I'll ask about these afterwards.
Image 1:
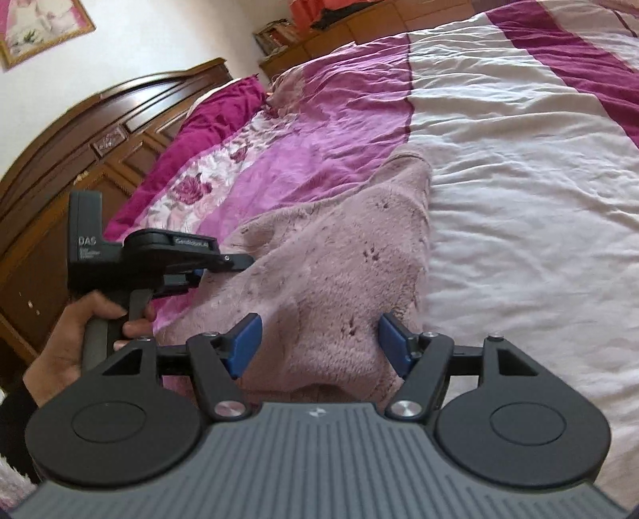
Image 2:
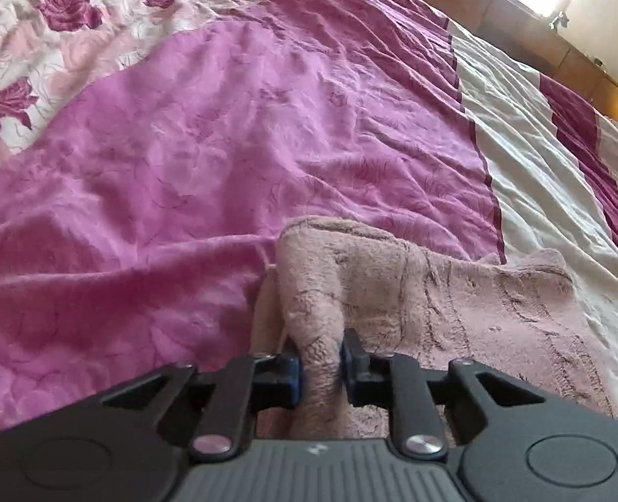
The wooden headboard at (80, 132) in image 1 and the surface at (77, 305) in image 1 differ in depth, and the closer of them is the surface at (77, 305) in image 1.
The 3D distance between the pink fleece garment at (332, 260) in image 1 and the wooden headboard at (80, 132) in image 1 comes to one hundred twenty-eight centimetres.
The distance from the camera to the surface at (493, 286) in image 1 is seventeen centimetres.
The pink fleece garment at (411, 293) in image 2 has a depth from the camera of eighteen centimetres.
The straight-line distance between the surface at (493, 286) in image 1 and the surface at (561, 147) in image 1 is nineteen centimetres.
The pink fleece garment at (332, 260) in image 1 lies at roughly eighteen centimetres from the camera.
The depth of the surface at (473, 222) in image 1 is twenty-two centimetres.
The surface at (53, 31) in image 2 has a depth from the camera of twenty-nine centimetres.
